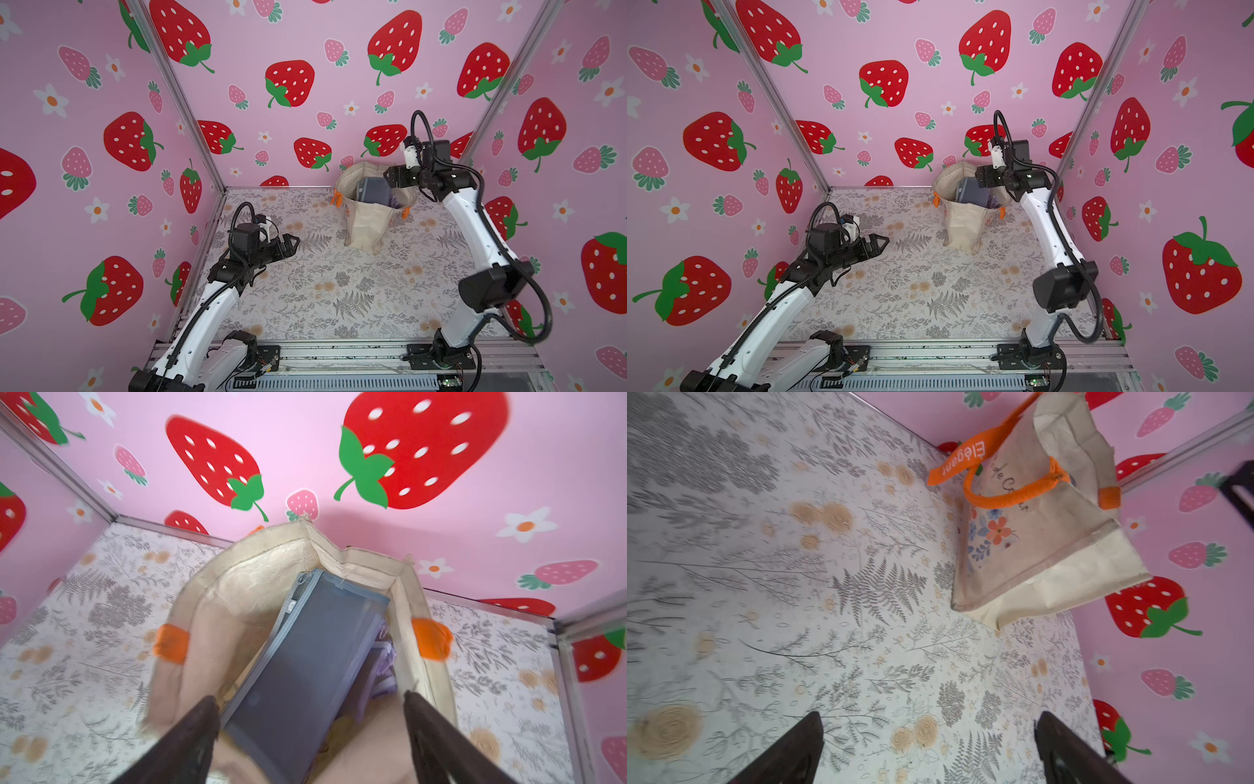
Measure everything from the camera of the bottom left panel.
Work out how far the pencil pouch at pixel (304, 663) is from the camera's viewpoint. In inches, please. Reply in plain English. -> The camera is separated from the pencil pouch at pixel (304, 663) by 11.6 in.
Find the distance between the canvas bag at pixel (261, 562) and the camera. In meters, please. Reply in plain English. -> From the viewpoint of this photo, the canvas bag at pixel (261, 562) is 0.313 m away.
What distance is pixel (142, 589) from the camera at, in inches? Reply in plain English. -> The z-distance from the camera to pixel (142, 589) is 21.2 in.
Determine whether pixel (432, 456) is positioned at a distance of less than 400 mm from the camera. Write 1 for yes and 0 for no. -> 1
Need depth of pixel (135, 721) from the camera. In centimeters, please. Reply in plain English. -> From where the picture was taken, pixel (135, 721) is about 40.4 cm away.
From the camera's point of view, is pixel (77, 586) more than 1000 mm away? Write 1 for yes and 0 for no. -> 0
